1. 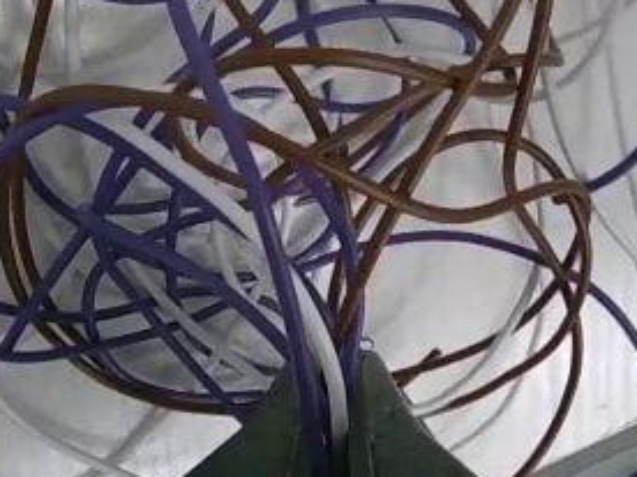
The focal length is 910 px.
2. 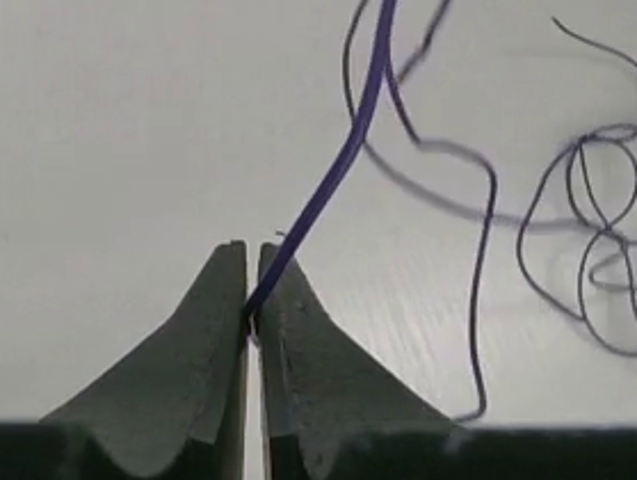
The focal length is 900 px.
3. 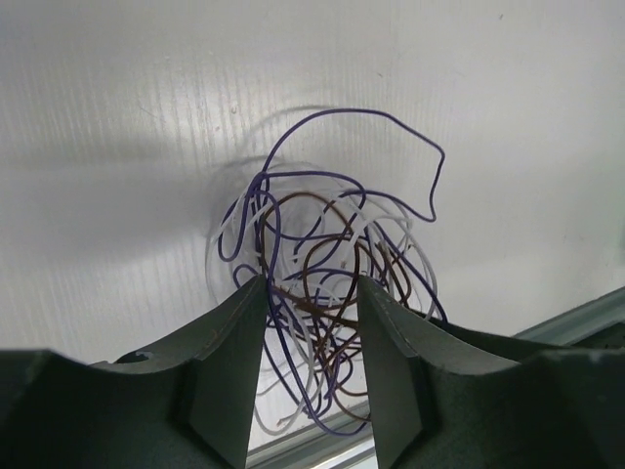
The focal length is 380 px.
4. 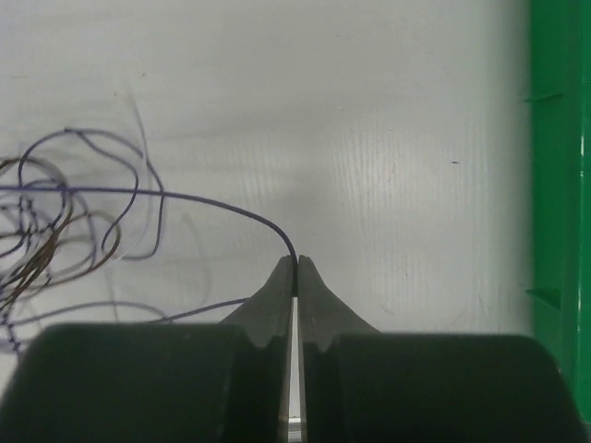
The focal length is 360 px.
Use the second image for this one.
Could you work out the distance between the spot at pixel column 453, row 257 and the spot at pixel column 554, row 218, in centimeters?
about 6 cm
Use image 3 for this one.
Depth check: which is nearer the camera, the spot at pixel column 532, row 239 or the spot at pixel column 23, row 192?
the spot at pixel column 23, row 192
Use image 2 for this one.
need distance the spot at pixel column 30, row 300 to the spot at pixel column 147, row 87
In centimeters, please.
about 13 cm
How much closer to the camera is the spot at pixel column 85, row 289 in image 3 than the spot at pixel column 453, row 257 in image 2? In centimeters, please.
31 cm
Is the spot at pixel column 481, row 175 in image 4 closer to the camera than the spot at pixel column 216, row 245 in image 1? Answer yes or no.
no
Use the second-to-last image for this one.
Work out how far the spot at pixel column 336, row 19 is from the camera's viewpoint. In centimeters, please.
about 19 cm
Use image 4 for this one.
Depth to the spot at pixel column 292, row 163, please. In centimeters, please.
about 27 cm
